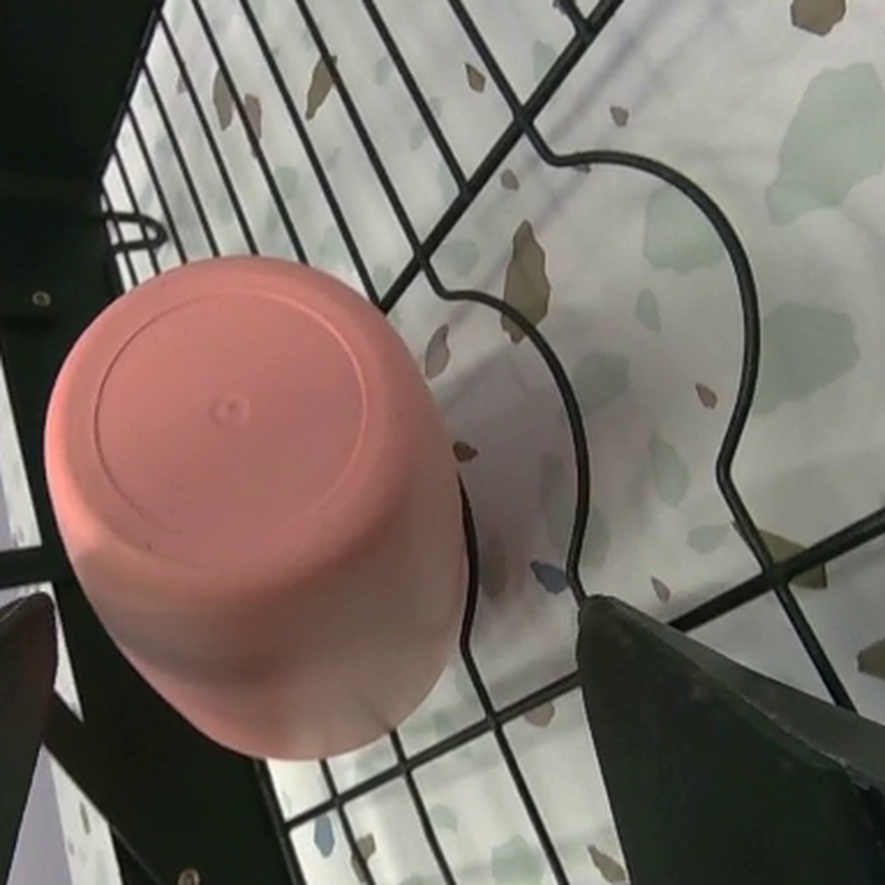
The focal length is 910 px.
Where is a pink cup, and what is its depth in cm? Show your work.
Location: (255, 481)
Edges: (87, 597), (441, 420)
Size in pixels = √((441 - 87)² + (597 - 420)²) = 396 px
Real size ≈ 5.7 cm
Distance = focal length · real size / size in pixels = 910 · 5.7 / 396 = 13.1 cm
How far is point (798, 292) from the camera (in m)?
0.146
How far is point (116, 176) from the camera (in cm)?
38.3
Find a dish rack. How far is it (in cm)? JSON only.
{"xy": [158, 165], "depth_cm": 34.9}
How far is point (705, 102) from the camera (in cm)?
15.6
